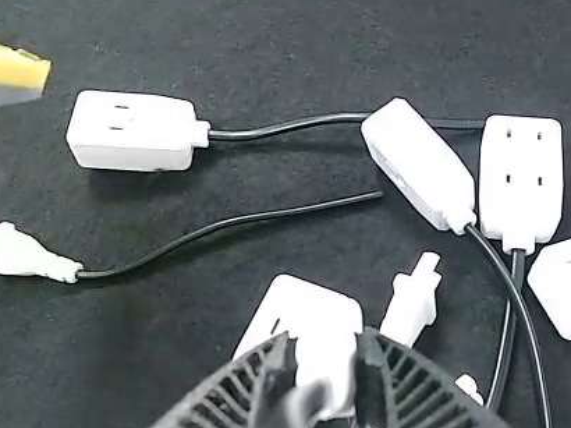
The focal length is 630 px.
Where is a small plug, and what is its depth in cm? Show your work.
Position in the image: (0, 250)
Endpoints: (10, 275), (14, 226)
Span in pixels = sqrt((14 - 10)^2 + (275 - 226)^2) = 49 px
True span: about 2.0 cm
Depth = focal length * true span / span in pixels = 630 * 2.0 / 49 = 25.7 cm
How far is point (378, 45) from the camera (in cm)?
29.5
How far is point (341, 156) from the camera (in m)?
0.265
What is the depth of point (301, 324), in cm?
21.2
